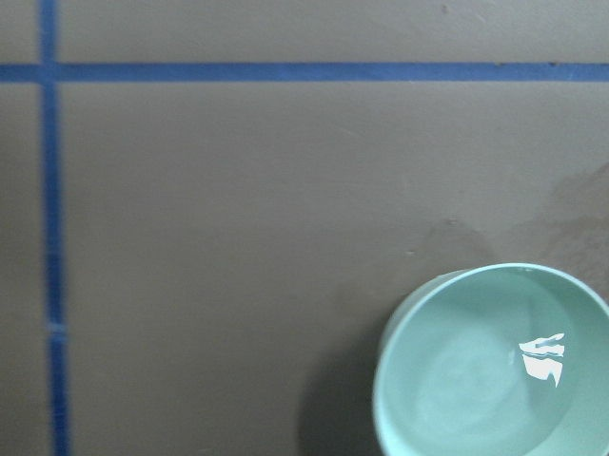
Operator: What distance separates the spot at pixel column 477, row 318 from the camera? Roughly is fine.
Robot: about 236 millimetres
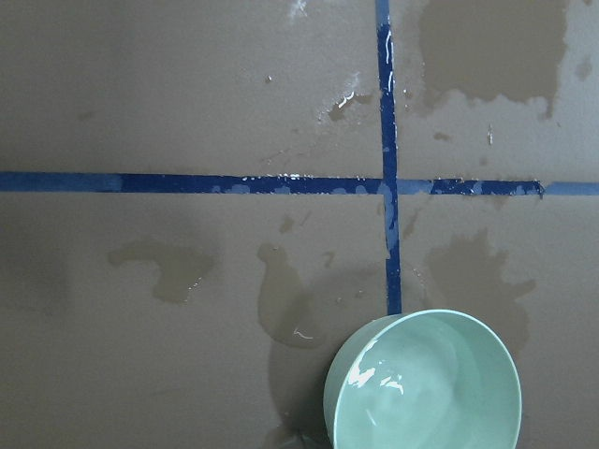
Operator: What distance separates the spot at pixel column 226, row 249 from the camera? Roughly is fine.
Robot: about 244 millimetres
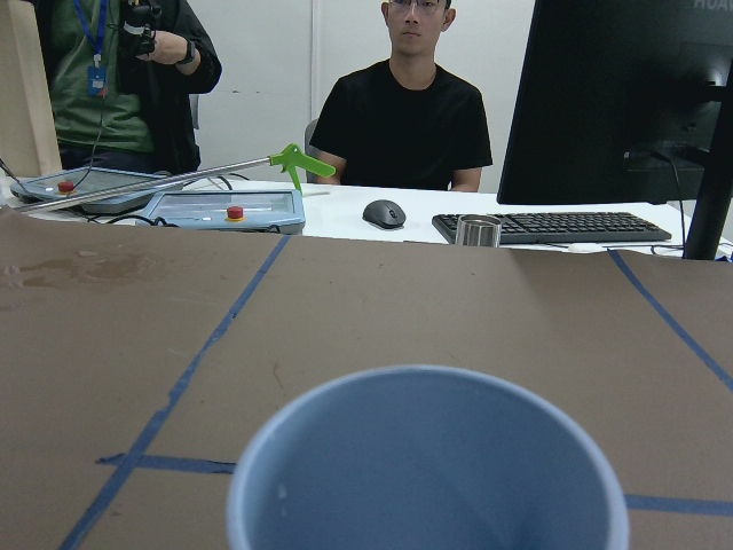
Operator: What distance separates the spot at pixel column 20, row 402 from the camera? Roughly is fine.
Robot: about 342 millimetres
